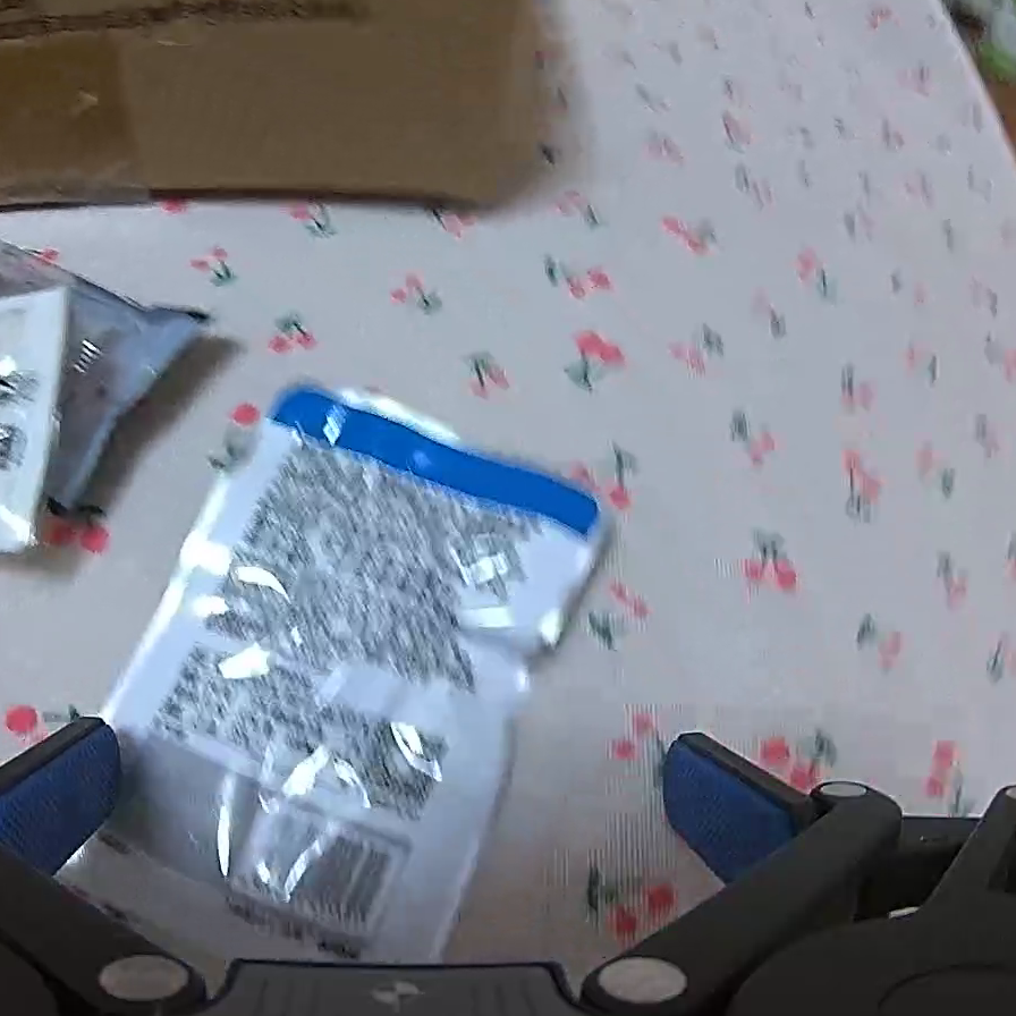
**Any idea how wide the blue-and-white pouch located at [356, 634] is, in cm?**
7.4 centimeters

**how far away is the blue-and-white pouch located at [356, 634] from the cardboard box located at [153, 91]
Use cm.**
14.4 centimeters

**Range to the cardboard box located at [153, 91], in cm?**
18.6 centimeters

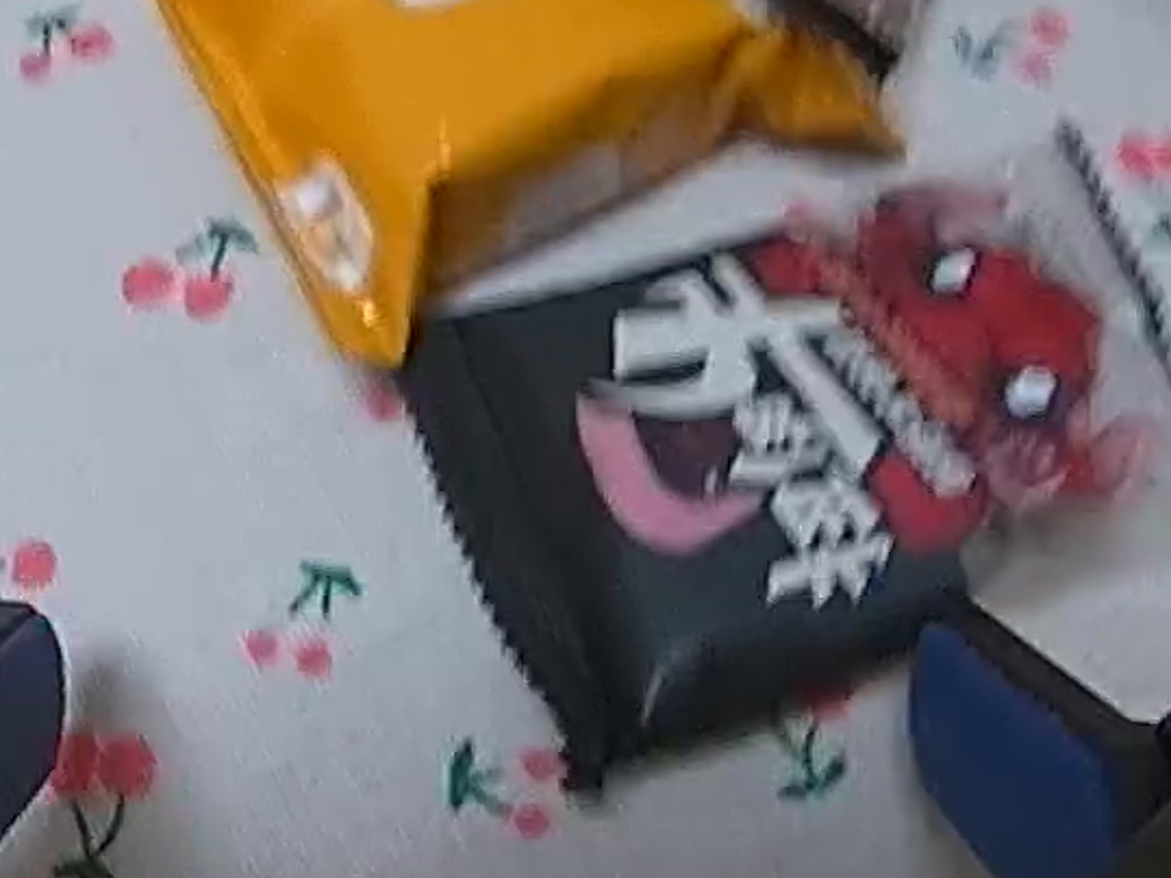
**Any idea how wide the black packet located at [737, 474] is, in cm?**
4.9 centimeters

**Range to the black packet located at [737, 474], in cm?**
16.3 centimeters

